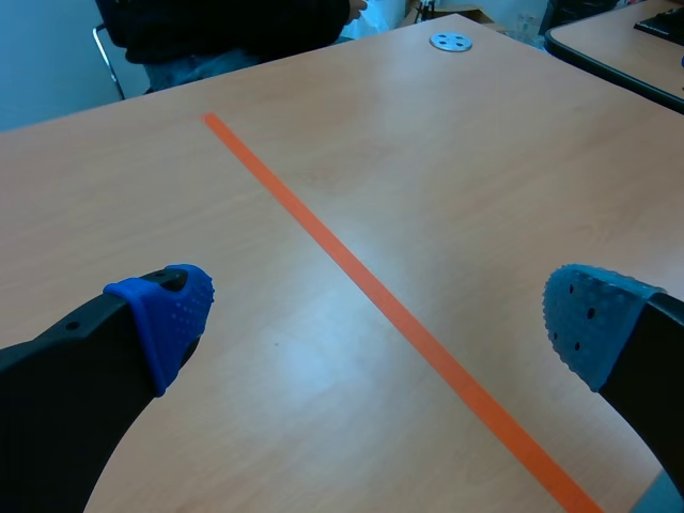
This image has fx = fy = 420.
<question>Is the surface at [661, 133] nearer than 0.3 m to the camera or not? True or false?</question>
<answer>false</answer>
<question>Is the surface at [51, 218] in excess of 0.2 m from the lens? True or false?</question>
<answer>true</answer>
<question>Quick one: depth of the surface at [438, 268]? (Unit: metres) Just the number.</question>
<answer>0.396</answer>
<question>How much farther away does the surface at [541, 118] sit than the surface at [481, 385]? (Unit: metres) Just the number.</question>
<answer>0.255</answer>
<question>Is the surface at [602, 68] less than 0.9 m out from the lens? True or false?</question>
<answer>true</answer>
